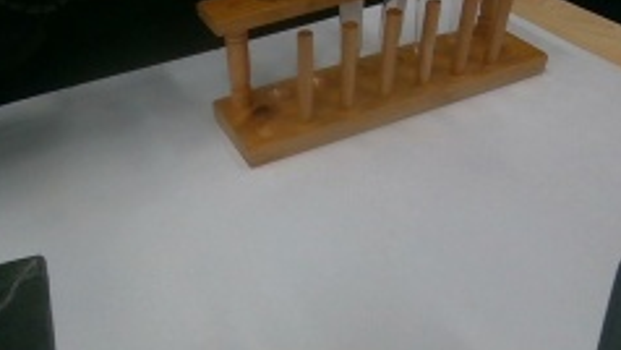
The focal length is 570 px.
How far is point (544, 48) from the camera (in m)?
0.446
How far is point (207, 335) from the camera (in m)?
0.273
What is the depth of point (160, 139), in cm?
39.4
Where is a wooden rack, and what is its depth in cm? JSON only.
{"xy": [288, 116], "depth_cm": 37.6}
